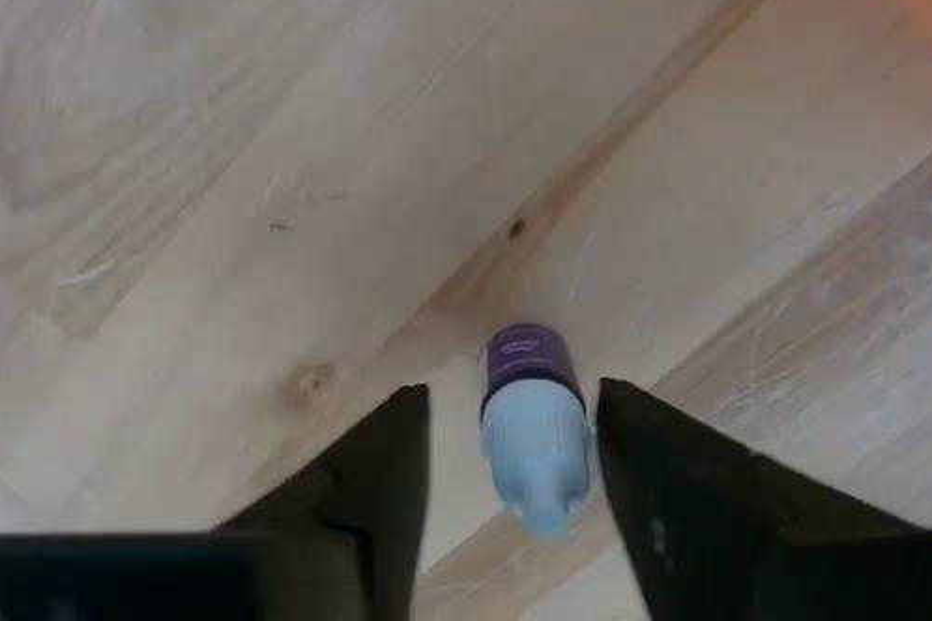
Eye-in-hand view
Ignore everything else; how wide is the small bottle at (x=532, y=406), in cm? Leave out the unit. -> 1.7
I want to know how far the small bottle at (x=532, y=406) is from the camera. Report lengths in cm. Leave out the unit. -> 9.6
